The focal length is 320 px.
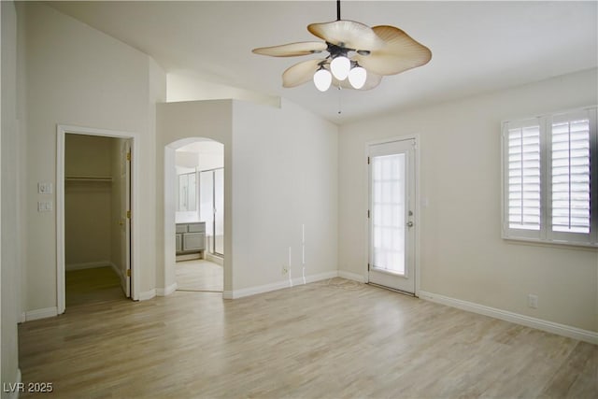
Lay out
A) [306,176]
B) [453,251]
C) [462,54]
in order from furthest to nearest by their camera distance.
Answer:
[306,176], [453,251], [462,54]

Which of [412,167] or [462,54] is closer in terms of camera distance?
[462,54]

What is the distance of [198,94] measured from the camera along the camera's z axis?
18.7ft

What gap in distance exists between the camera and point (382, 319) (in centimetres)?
370

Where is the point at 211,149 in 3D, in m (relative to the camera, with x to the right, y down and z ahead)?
(-1.91, -1.08, 7.06)

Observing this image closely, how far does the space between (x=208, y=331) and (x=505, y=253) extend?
3.38 metres

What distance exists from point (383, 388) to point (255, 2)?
339 cm

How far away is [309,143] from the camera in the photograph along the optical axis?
17.6ft

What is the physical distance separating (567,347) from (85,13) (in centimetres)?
603

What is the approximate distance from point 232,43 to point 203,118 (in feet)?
3.92

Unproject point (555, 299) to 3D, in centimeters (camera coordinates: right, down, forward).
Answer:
(263, 102, 331)

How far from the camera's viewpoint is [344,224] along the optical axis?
5684mm

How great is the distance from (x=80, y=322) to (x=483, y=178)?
16.0 ft

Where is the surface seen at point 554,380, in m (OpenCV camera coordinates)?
(1.96, 1.39, 2.48)

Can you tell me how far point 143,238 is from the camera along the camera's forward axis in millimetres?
4332

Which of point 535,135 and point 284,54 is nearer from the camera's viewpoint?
point 284,54

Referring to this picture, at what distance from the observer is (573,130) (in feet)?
10.4

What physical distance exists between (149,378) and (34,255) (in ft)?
7.61

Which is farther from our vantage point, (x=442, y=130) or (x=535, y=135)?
(x=442, y=130)

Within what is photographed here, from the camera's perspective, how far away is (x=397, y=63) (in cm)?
208

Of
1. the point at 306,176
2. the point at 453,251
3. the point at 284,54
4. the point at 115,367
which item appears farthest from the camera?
the point at 306,176

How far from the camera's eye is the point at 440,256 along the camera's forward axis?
168 inches

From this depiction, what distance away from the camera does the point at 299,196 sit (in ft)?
17.1
